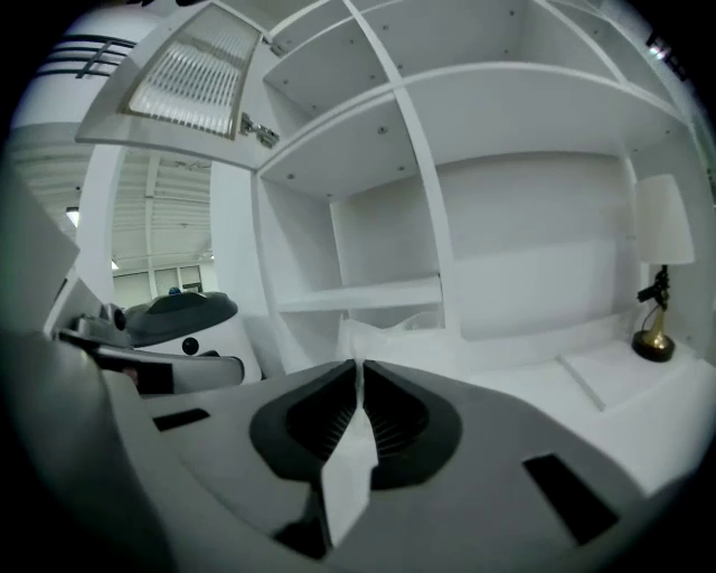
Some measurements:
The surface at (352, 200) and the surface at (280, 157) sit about 25 cm from each other.
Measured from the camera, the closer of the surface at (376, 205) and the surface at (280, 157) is the surface at (280, 157).
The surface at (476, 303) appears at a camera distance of 37 cm.
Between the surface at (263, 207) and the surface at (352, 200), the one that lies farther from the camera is the surface at (352, 200).
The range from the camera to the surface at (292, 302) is 26 cm.
